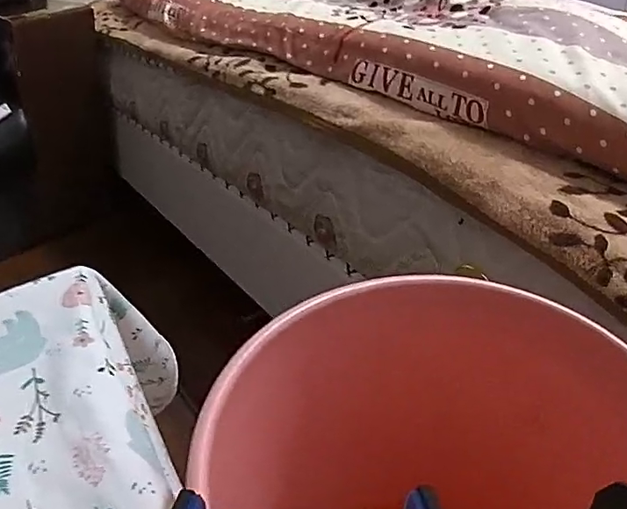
[request] Quick one: depth of the surface at (618, 190) (millimetres)?
[reply] 441 millimeters
[request] What distance is the surface at (243, 377) from the camera at (millimetres)?
[reply] 206 millimeters
[request] How far does the surface at (290, 420) lie from the point of view of this shot (millimetres)?
[reply] 235 millimeters
[request] the surface at (267, 349) vs the surface at (363, 213), which is further away
[reply] The surface at (363, 213)
[request] Is the surface at (255, 380) less than 300 millimeters out from the lens? Return a boolean.
[reply] True
[request] Estimate how far from the lens the surface at (476, 507) is. Report lengths in millimetres.
[reply] 306 millimeters
[request] What's the spatial distance between the surface at (363, 213) and the surface at (618, 190) (millimetres)?
[reply] 279 millimeters
